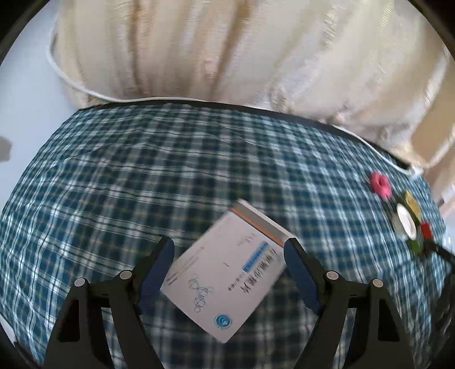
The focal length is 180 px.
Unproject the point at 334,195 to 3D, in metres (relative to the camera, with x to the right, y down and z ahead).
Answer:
(0.142, 0.004, 0.205)

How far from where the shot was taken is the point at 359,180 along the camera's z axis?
0.240m

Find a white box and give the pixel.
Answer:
(228, 273)

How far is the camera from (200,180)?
0.611 ft

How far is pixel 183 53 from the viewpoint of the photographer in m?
0.231

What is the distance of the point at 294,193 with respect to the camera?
19.5 cm

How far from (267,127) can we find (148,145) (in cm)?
20.2

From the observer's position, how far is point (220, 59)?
25.6cm

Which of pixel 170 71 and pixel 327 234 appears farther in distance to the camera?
pixel 170 71

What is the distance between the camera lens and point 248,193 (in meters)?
0.185

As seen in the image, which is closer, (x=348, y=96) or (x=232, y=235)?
(x=232, y=235)

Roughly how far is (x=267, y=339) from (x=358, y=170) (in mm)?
313

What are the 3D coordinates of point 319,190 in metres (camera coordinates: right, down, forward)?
(0.119, -0.002, 0.206)

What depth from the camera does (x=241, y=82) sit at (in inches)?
11.51

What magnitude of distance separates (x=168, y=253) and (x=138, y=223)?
6.5 centimetres

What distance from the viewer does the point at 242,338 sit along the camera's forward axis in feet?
0.311

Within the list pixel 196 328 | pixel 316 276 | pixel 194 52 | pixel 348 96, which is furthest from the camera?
pixel 348 96

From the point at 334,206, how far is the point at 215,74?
1.005 ft
